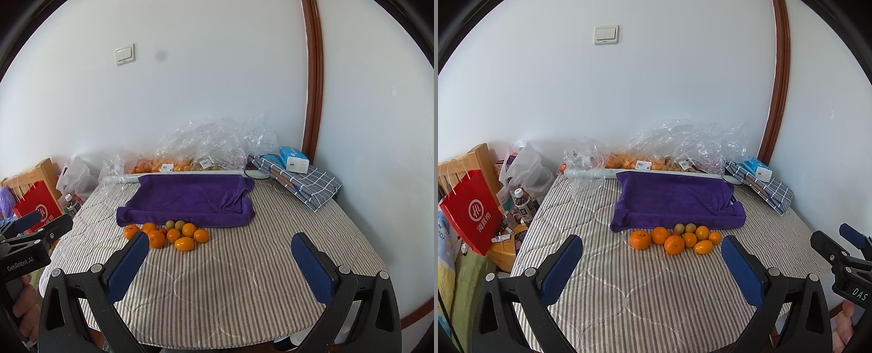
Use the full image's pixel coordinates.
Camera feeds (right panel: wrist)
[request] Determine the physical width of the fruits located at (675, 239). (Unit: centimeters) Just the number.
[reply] 4.3
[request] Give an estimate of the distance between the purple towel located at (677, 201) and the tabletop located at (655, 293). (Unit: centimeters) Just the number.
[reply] 28.1
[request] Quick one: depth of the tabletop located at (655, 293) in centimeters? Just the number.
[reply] 25.2
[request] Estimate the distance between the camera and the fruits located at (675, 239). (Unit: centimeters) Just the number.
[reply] 32.5
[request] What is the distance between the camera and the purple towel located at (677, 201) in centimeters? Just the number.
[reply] 48.3
